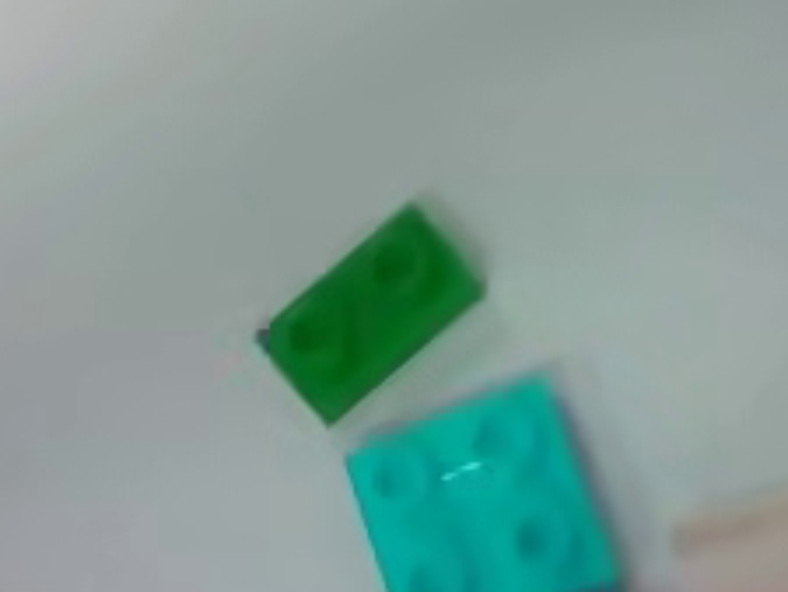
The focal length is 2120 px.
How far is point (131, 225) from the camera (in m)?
0.342
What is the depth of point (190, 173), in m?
0.343
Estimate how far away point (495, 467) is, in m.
0.303
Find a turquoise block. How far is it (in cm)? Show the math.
Position in the image: (481, 520)
Edges: (377, 557), (587, 480)
Size in the image = sqrt((587 - 377)**2 + (557 - 480)**2) = 224 px
Actual size ~ 3.2 cm
Depth = focal length * actual size / size in the image = 2120 * 3.2 / 224 = 30.3 cm
